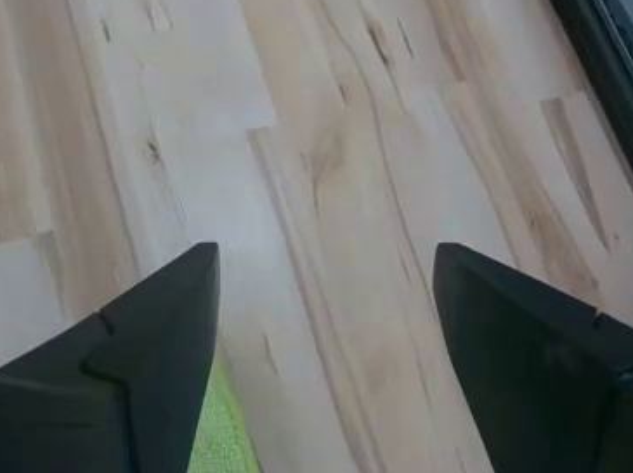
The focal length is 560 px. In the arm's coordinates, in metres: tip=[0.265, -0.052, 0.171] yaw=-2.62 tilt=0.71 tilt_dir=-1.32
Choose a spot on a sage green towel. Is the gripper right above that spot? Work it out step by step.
Sage green towel: pixel (221, 420)
Spot straight below the gripper: (211, 315)
Offset right in the picture ~ 0.006 m
Offset up in the picture ~ -0.048 m
Picture right, in the arm's axes = (cos(yaw), sin(yaw)) = (cos(-2.62), sin(-2.62)) = (-0.867, -0.498)
Picture up, in the arm's axes = (-sin(yaw), cos(yaw)) = (0.498, -0.867)
Move = offset right * picture right + offset up * picture up = 0.006 * (-0.867, -0.498) + (-0.048) * (0.498, -0.867) = (-0.029, 0.039) m
Goal = tip + move = (0.265, -0.052) + (-0.029, 0.039) = (0.236, -0.013) m
Distance to move = sqrt((-0.029)**2 + 0.039**2) = 0.049 m
Lined up (within 0.02 m)? 0.049 >= 0.02, so no
